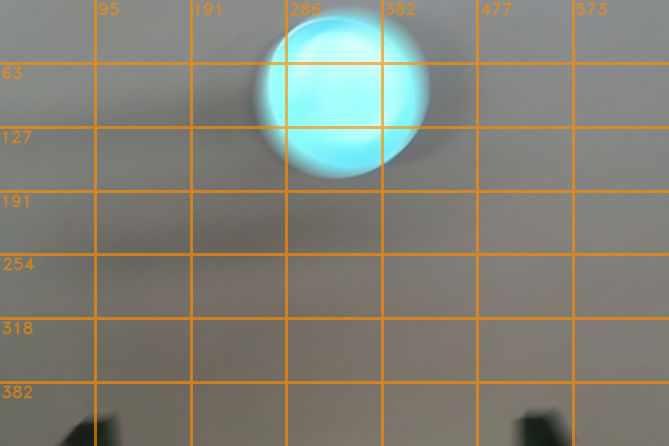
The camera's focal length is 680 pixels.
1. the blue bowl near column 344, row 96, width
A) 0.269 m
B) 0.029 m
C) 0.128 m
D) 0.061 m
C
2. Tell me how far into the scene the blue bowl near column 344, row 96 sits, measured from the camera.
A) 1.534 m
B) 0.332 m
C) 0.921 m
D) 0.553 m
D
